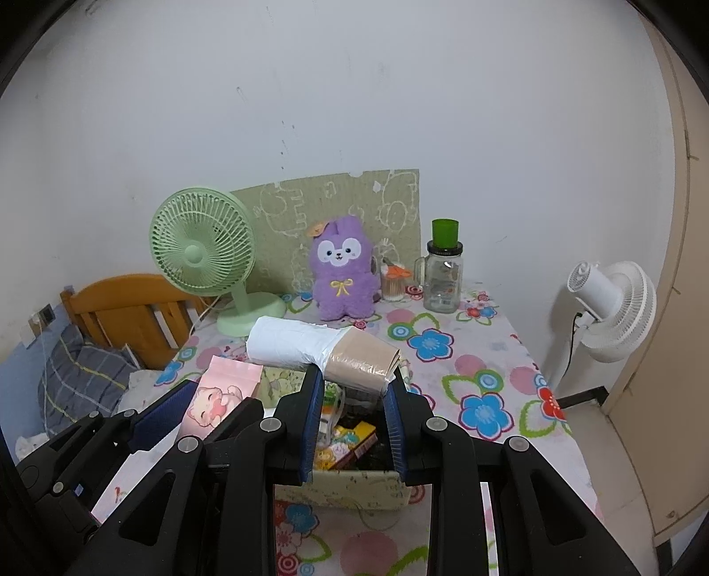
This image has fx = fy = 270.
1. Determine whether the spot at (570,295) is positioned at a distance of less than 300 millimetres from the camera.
No
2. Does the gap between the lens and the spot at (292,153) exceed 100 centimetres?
No
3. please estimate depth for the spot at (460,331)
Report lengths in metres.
Seen from the camera, the spot at (460,331) lies at a depth of 0.486 metres.
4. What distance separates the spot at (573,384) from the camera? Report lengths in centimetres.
The camera is separated from the spot at (573,384) by 88.6 centimetres.
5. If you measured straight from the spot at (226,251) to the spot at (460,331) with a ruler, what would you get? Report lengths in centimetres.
The estimated distance from the spot at (460,331) to the spot at (226,251) is 44.4 centimetres.
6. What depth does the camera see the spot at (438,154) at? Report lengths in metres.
Measured from the camera, the spot at (438,154) is 0.515 metres away.
